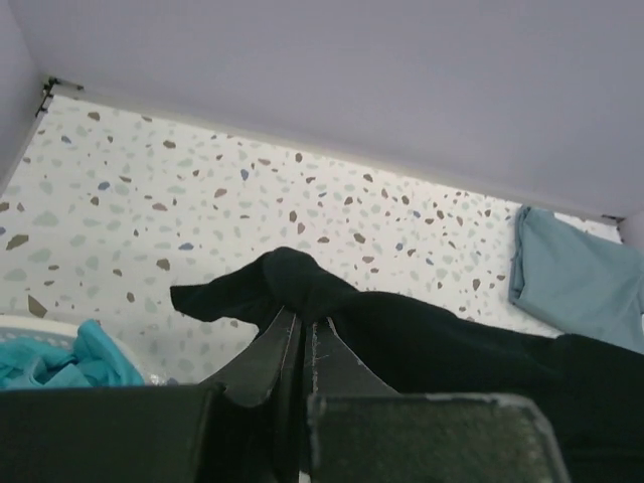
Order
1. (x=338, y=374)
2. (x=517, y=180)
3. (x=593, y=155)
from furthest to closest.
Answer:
1. (x=517, y=180)
2. (x=593, y=155)
3. (x=338, y=374)

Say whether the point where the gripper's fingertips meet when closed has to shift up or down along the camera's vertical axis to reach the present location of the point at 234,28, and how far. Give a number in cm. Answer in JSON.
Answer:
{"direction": "up", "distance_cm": 31.0}

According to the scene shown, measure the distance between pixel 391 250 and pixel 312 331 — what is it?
0.546 m

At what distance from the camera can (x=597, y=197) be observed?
82.2cm

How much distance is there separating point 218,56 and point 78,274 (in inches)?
13.67

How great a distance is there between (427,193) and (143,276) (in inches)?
19.53

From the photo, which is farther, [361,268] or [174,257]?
[361,268]

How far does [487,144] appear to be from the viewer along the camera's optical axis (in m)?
0.691

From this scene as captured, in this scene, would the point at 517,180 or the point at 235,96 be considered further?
the point at 517,180

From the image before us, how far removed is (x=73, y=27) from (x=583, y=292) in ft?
2.956

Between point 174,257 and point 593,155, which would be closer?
point 174,257

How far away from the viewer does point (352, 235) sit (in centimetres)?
63.4

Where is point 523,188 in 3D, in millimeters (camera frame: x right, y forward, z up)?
(400, 800, 115)

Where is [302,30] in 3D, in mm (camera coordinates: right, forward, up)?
(-35, 514, 282)

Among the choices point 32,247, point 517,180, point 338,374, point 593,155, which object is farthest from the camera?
point 517,180

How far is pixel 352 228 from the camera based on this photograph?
64.0cm

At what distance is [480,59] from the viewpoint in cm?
54.3

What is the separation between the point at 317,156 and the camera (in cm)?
68.6

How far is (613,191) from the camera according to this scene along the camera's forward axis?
0.803m

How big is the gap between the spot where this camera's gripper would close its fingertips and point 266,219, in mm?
462

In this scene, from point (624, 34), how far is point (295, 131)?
480mm

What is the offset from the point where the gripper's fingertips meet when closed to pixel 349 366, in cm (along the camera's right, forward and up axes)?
(1.3, -6.2, -0.2)

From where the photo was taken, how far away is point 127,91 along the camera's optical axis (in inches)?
24.00

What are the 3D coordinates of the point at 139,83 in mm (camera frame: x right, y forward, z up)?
(-290, 596, 248)

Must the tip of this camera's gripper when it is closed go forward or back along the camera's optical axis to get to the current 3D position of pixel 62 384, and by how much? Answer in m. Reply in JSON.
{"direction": "forward", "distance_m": 0.180}

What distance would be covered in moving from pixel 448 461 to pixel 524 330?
712mm

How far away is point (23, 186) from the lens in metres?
0.510
